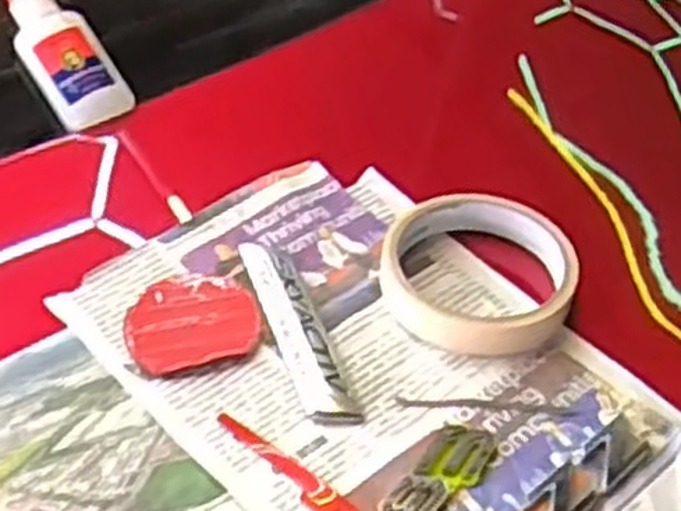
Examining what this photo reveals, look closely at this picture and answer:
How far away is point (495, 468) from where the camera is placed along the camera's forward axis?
40.0 centimetres

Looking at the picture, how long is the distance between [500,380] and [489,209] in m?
0.096

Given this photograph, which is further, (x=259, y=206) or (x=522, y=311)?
(x=259, y=206)

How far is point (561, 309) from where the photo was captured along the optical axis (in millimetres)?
457

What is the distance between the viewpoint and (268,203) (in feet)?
1.689

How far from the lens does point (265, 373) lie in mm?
437

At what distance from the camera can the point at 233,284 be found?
18.67 inches

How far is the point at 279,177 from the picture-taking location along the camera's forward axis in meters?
0.528

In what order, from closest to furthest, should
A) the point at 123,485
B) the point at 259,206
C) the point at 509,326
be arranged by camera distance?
the point at 123,485 < the point at 509,326 < the point at 259,206

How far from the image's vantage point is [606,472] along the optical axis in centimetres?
39.3

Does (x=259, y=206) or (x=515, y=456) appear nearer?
(x=515, y=456)

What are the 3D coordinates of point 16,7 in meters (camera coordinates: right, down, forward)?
(-0.177, -0.136, 0.572)

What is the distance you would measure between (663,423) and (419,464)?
104 mm

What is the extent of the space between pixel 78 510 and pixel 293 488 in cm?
8.0

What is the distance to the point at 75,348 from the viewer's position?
1.462 ft

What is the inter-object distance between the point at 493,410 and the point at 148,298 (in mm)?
162

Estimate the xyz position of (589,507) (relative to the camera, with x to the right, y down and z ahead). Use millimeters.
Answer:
(94, 95, 383)

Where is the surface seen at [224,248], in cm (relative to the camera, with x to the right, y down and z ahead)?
(-5.5, -0.3, 49.2)

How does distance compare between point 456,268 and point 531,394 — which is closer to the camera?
point 531,394

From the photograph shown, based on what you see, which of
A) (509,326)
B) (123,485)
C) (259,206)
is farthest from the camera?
(259,206)

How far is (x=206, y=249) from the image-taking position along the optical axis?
1.613 feet

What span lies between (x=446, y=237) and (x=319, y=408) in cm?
12.3
